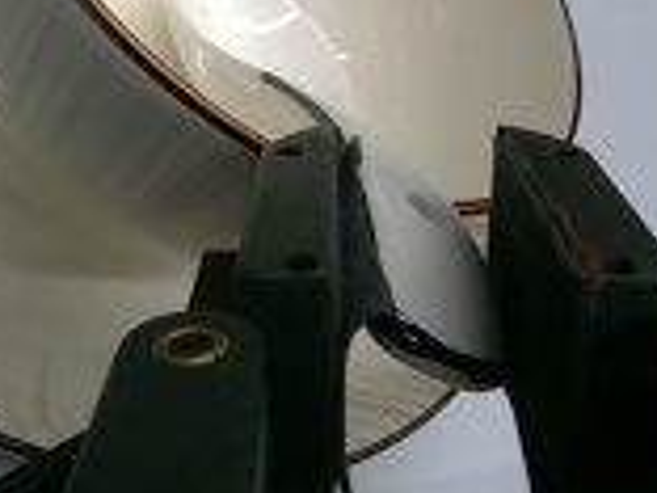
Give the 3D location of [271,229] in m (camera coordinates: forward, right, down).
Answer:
(0.084, -0.005, -0.002)

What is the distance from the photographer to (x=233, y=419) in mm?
63

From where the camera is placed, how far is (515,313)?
0.090m

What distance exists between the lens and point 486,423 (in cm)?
22.0

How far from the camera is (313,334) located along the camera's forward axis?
7.6 cm

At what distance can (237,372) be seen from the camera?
0.220ft

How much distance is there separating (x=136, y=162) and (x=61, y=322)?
0.062 meters

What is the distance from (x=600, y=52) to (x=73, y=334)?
10.11 inches

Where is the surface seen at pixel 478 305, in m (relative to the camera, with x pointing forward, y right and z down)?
(0.094, 0.015, 0.006)

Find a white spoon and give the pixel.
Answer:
[427,267]

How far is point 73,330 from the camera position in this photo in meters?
0.168

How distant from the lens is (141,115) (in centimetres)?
10.8

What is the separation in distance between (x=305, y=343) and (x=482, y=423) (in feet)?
0.496

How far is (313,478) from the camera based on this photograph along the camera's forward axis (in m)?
0.078

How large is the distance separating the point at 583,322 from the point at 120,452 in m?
0.038
